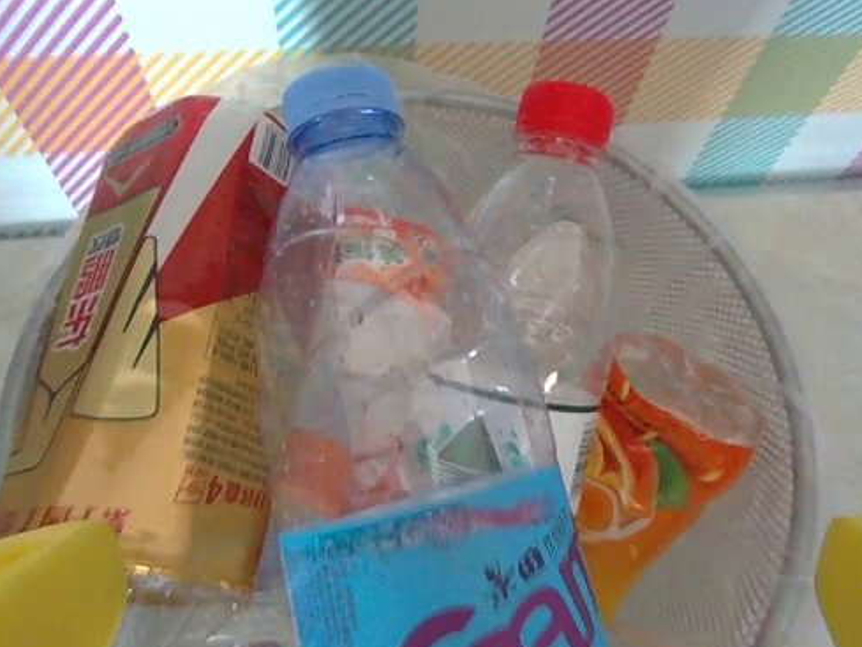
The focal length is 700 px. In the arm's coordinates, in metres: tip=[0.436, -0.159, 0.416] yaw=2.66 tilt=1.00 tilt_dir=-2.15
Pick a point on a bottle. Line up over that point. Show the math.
Bottle: at (542, 231)
Going straight down, the gripper lands at: (434, 605)
Error right in the picture: about 0.036 m
Error up in the picture: about 0.116 m
Picture right, in the arm's axes = (cos(yaw), sin(yaw)) = (cos(2.66), sin(2.66)) = (-0.886, 0.463)
Picture up, in the arm's axes = (-sin(yaw), cos(yaw)) = (-0.463, -0.886)
Move = error right * picture right + error up * picture up = 0.036 * (-0.886, 0.463) + 0.116 * (-0.463, -0.886) = (-0.086, -0.086) m
Goal = tip + move = (0.436, -0.159) + (-0.086, -0.086) = (0.350, -0.245) m
Length of the move = sqrt((-0.086)^2 + (-0.086)^2) = 0.122 m
Lined up to begin with (within 0.02 m)? 0.122 >= 0.02, so no
